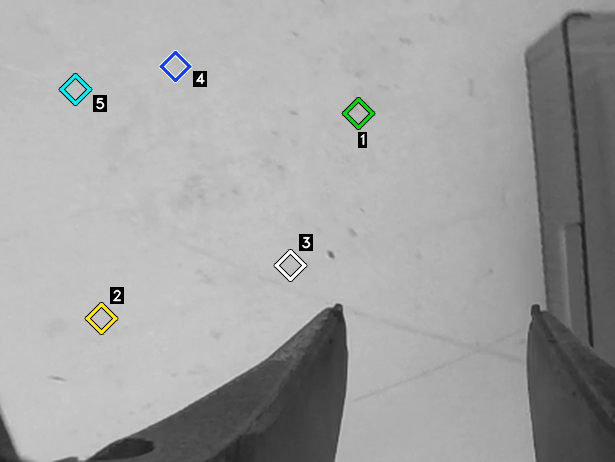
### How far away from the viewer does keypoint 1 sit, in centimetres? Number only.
30.5

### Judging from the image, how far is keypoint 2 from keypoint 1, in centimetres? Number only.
14.6

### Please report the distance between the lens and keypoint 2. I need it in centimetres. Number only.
30.7

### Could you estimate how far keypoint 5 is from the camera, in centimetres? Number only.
30.6

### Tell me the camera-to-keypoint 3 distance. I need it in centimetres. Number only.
30.6

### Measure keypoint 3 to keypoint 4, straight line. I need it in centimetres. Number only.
10.1

